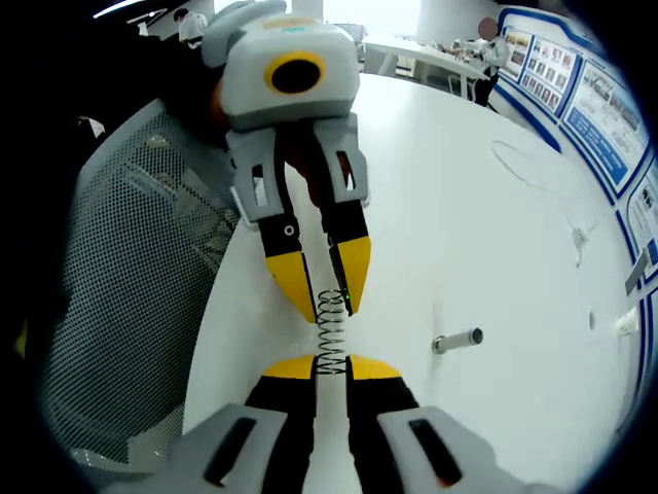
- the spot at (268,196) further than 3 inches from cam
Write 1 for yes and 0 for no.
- 1
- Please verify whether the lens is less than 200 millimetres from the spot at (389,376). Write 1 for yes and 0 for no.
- 1
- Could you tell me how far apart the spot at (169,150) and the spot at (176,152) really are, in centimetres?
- Around 1.0 centimetres.
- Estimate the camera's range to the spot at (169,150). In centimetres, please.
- The spot at (169,150) sits about 15.5 centimetres away.
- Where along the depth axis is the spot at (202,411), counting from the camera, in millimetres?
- Roughly 132 millimetres from the viewpoint.
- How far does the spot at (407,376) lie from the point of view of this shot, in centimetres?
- 15.4 centimetres, roughly.
